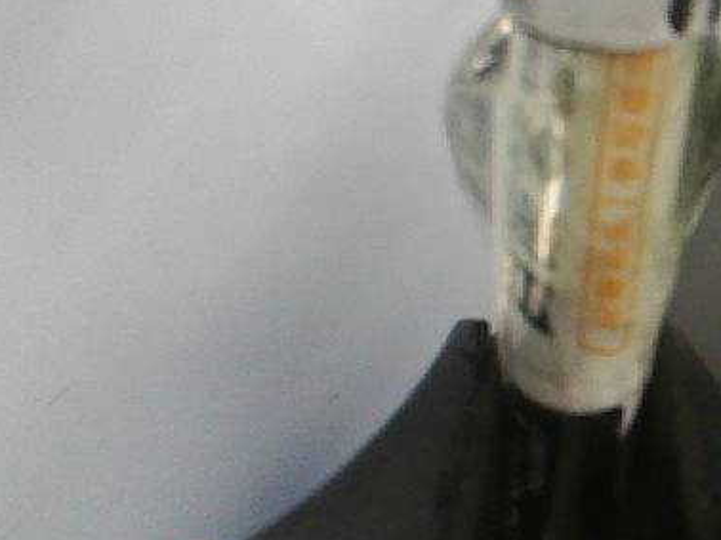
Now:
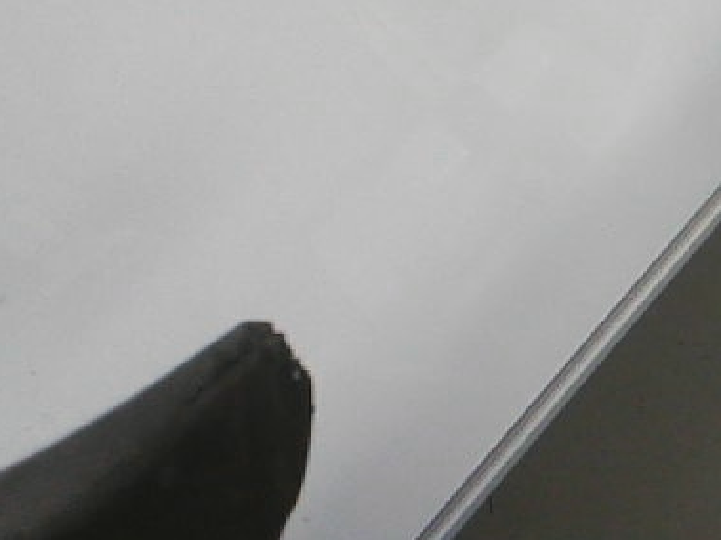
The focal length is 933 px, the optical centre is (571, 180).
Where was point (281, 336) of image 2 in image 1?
on the gripper
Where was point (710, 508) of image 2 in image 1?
[713, 232]
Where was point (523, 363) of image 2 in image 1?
hidden
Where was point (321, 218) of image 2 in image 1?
[314, 60]
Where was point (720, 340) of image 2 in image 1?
out of view
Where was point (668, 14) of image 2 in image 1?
out of view
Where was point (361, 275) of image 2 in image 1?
[374, 122]
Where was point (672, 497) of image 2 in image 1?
hidden
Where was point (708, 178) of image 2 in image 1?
out of view
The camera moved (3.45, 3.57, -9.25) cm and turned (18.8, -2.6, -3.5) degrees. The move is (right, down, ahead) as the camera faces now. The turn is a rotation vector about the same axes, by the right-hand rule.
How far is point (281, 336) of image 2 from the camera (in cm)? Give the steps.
In image 1: it moves with the camera, so can't triangulate
Depth ~ 10.9 cm
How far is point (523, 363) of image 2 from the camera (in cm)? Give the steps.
In image 1: hidden, so can't triangulate
Depth ~ 44.2 cm
